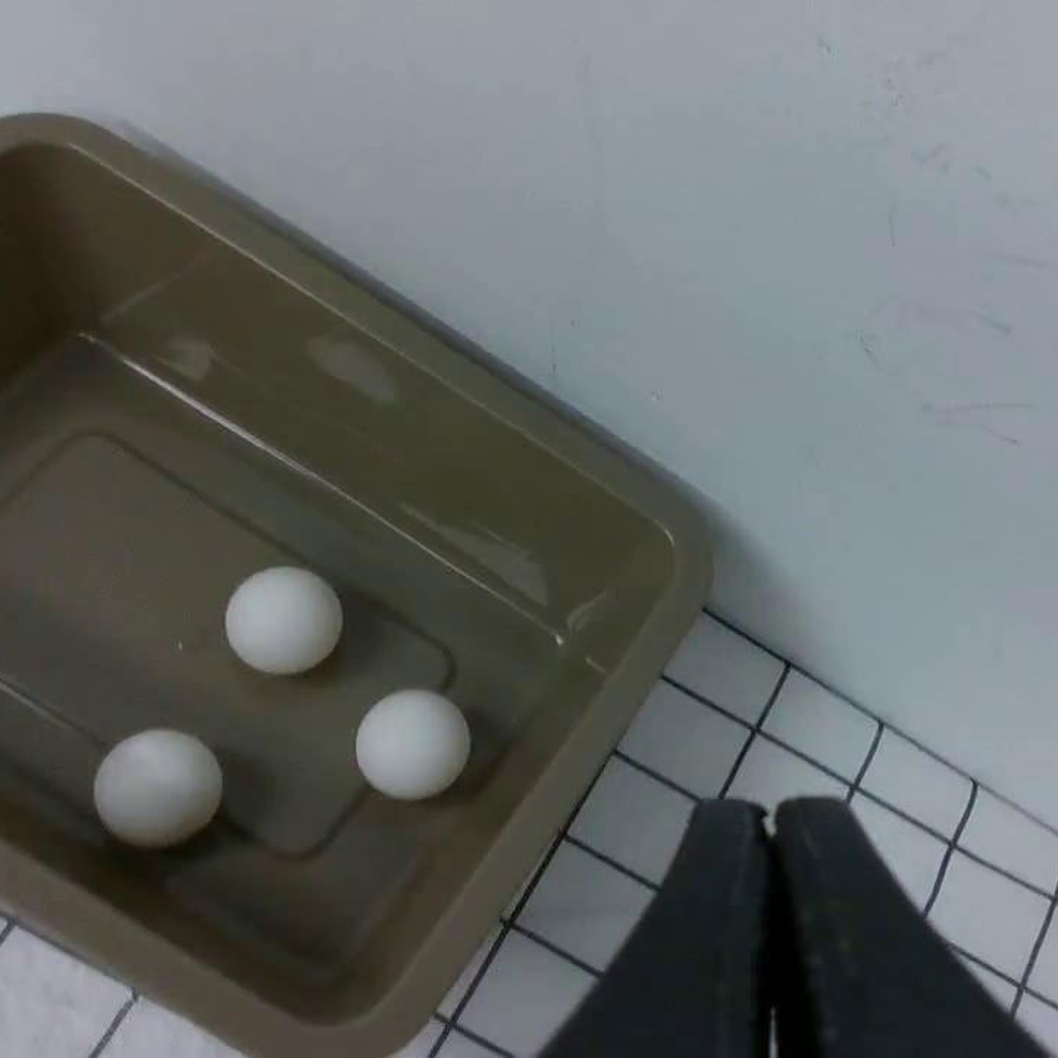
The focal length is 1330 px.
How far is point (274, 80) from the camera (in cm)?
42.3
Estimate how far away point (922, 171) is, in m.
0.328
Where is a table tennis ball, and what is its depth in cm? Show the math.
Position in the image: (284, 604)
Edge pixels: (284, 567), (284, 673)
Size in the image = 673 - 567 = 106 px
Physical size: about 3.8 cm
Depth = focal length * physical size / size in the image = 1330 * 3.8 / 106 = 47.7 cm
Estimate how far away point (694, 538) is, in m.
0.472
